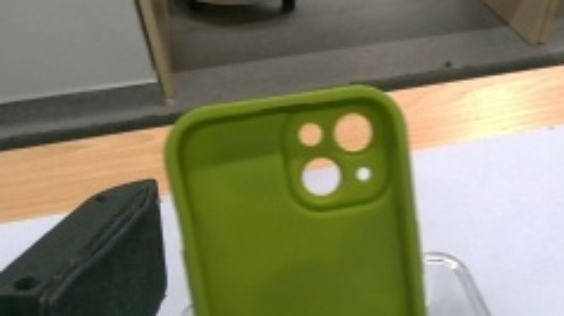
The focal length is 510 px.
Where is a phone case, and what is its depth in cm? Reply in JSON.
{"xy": [310, 281], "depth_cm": 17.3}
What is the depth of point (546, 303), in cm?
25.6
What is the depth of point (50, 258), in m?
0.069
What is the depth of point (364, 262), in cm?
17.5
